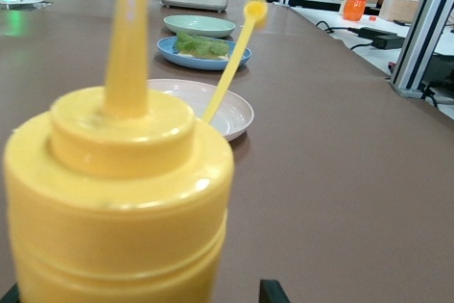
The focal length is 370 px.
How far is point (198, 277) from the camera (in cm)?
10.7
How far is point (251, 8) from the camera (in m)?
0.309
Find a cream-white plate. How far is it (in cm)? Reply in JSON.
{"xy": [234, 116], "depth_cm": 51.3}
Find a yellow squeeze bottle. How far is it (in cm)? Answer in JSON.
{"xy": [119, 178], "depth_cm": 9.1}
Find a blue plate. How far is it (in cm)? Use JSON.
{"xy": [166, 44], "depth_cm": 79.9}
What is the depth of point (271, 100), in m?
0.605
